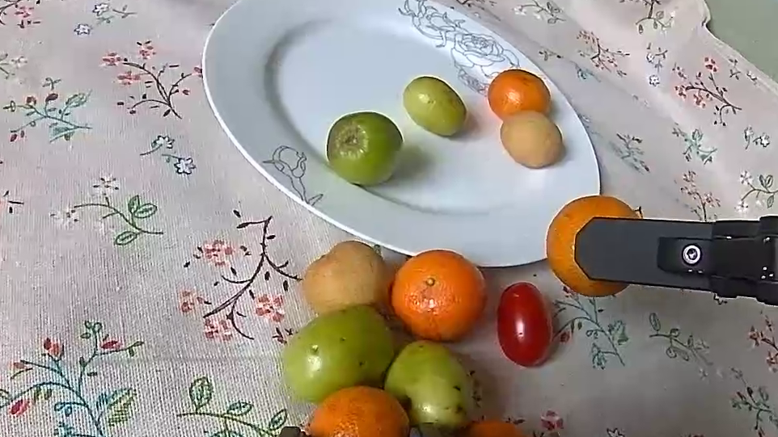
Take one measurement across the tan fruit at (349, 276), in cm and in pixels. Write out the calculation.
True span ≈ 2.9 cm
Edges: (302, 281), (389, 272)
Span in pixels = √((389 − 302)² + (281 − 272)²) = 87 px
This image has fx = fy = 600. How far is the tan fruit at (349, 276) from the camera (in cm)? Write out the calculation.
Distance from the camera = focal length × true span / span in pixels = 600 × 2.9 / 87 = 20.0 cm
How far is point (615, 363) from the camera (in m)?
0.238
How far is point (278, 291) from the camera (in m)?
0.210
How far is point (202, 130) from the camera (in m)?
0.241
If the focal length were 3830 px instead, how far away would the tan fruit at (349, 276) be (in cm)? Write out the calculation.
Distance from the camera = focal length × true span / span in pixels = 3830 × 2.9 / 87 = 127.7 cm
